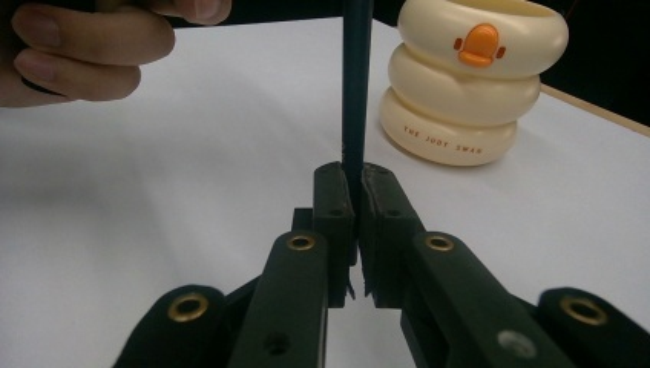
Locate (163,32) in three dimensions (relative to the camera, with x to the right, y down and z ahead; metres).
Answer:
(-0.067, -0.062, 0.137)

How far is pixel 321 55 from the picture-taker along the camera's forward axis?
0.374 metres

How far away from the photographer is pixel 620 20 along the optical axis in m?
1.297

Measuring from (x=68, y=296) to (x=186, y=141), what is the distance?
0.116 meters

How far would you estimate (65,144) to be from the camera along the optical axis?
20.4 cm

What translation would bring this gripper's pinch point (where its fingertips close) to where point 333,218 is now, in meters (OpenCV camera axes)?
(-0.007, 0.002, -0.034)

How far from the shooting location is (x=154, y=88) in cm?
27.2

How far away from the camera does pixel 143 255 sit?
151 millimetres

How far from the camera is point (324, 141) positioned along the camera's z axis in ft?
0.790

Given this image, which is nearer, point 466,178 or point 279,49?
point 466,178

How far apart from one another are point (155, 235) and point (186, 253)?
20 millimetres

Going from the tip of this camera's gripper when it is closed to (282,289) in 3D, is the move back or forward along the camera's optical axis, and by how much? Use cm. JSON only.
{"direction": "back", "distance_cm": 5.5}

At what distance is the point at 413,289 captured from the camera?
0.241ft

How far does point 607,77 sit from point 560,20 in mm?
1548

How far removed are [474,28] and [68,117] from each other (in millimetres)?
263

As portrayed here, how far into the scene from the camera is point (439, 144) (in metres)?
0.218

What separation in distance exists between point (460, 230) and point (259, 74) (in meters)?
0.230

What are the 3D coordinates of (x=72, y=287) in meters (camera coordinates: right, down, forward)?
(-0.103, 0.043, 0.136)

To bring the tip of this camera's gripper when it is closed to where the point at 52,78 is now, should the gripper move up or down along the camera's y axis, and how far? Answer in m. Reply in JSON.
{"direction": "up", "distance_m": 0.047}

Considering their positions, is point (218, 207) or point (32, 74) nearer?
point (32, 74)

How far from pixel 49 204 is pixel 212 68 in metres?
0.193

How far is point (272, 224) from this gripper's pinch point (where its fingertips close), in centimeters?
7.3

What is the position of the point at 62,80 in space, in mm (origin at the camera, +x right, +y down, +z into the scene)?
(-102, -40, 128)

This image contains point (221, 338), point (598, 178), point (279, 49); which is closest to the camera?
point (221, 338)

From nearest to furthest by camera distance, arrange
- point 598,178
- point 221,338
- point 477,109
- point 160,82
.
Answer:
point 221,338, point 477,109, point 598,178, point 160,82

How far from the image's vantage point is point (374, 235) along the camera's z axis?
0.079 meters

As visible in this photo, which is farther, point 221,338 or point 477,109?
point 477,109
